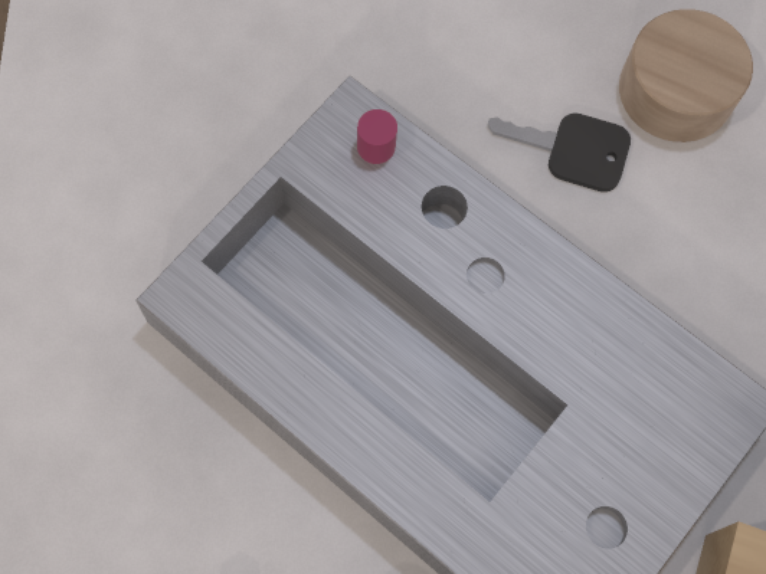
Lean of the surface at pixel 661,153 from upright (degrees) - 90 degrees
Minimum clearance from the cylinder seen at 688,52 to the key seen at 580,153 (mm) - 6mm
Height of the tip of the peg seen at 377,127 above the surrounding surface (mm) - 16mm
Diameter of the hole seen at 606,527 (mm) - 13mm
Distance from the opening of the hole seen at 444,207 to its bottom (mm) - 18mm
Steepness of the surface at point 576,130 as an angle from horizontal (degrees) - 0 degrees
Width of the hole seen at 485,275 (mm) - 13mm
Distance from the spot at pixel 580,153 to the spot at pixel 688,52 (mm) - 54mm
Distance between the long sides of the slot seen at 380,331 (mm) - 42mm
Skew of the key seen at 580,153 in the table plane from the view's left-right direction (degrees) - 18 degrees
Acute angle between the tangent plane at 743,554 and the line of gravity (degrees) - 90 degrees
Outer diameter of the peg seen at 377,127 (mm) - 14mm
